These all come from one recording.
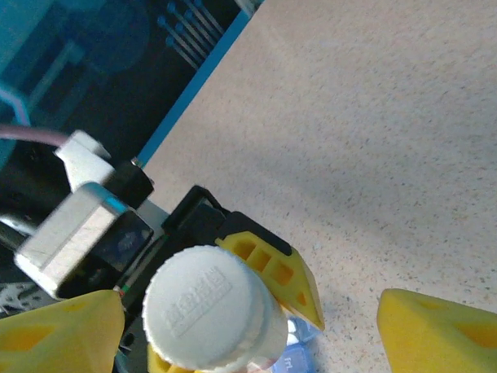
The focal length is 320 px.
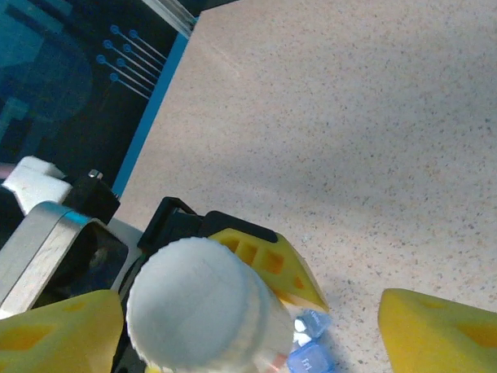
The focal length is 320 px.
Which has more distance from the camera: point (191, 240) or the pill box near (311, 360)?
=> pill box near (311, 360)
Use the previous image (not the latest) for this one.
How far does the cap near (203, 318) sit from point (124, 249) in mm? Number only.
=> 49
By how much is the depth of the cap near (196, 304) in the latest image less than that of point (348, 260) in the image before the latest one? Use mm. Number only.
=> 275
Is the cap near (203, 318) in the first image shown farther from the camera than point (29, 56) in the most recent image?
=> No
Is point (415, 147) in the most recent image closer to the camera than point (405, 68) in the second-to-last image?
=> Yes
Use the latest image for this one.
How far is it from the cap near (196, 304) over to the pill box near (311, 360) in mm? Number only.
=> 274
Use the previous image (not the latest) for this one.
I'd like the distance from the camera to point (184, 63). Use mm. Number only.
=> 757
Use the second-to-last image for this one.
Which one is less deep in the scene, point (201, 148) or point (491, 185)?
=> point (491, 185)
